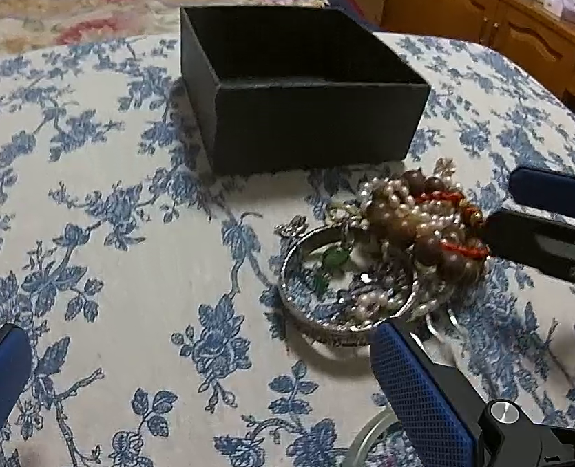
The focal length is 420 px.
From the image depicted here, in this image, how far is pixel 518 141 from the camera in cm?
32.5

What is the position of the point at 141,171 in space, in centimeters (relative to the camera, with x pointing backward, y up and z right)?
(-22.5, 3.4, -8.1)

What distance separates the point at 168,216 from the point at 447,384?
0.521 ft

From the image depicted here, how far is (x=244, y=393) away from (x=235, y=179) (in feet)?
0.396

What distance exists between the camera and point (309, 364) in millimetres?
167

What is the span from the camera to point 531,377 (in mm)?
176

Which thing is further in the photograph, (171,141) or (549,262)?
(171,141)

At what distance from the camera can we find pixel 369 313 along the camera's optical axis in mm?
166

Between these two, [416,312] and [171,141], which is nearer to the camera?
[416,312]

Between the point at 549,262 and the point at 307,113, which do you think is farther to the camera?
the point at 307,113

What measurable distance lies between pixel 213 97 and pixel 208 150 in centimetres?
4.3

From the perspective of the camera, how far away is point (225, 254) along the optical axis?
0.645ft

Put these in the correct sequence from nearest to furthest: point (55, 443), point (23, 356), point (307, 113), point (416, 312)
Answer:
point (23, 356)
point (55, 443)
point (416, 312)
point (307, 113)

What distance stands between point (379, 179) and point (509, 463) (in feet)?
0.686

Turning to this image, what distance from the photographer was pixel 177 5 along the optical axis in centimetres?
116.9

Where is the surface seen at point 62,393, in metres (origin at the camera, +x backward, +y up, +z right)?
(-0.136, -0.063, -0.082)

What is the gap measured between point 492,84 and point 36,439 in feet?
1.572

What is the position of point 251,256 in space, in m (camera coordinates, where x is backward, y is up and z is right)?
(-0.199, -0.011, -0.017)

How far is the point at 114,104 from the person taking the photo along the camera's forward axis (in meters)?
0.266

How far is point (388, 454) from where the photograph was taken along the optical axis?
0.145m

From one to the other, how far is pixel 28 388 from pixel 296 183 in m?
0.172

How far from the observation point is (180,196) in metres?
0.217

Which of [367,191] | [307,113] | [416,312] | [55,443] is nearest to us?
[55,443]
